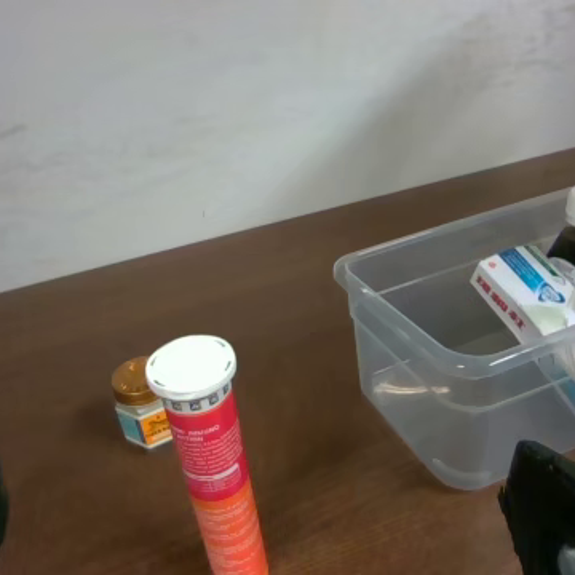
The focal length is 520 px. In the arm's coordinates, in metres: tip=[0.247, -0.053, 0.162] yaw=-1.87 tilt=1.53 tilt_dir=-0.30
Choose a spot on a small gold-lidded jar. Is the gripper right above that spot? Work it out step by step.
Small gold-lidded jar: at (139, 406)
Going straight down, the gripper lands: below the picture
Gap right in the picture ~ -0.095 m
Gap up in the picture ~ 0.188 m
Picture right, in the arm's axes = (cos(yaw), sin(yaw)) = (cos(-1.87), sin(-1.87)) = (-0.295, -0.956)
Picture up, in the arm's axes = (-sin(yaw), cos(yaw)) = (0.956, -0.295)
Move = gap right * picture right + gap up * picture up = -0.095 * (-0.295, -0.956) + 0.188 * (0.956, -0.295) = (0.208, 0.035) m
Target = tip + move = (0.247, -0.053) + (0.208, 0.035) = (0.455, -0.018) m
Length of the move = sqrt(0.208**2 + 0.035**2) = 0.211 m
Lined up (within 0.02 m)? 0.211 >= 0.02, so no
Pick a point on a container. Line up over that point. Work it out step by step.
Container: at (459, 384)
Going straight down, the gripper lands: below the picture
Gap right in the picture ~ 0.083 m
Gap up in the picture ~ 0.125 m
Picture right, in the arm's axes = (cos(yaw), sin(yaw)) = (cos(-1.87), sin(-1.87)) = (-0.295, -0.956)
Picture up, in the arm's axes = (-sin(yaw), cos(yaw)) = (0.956, -0.295)
Move = gap right * picture right + gap up * picture up = 0.083 * (-0.295, -0.956) + 0.125 * (0.956, -0.295) = (0.095, -0.116) m
Target = tip + move = (0.247, -0.053) + (0.095, -0.116) = (0.342, -0.169) m
Length of the move = sqrt(0.095**2 + (-0.116)**2) = 0.150 m
Lined up already (within 0.02 m)? 0.150 >= 0.02, so no
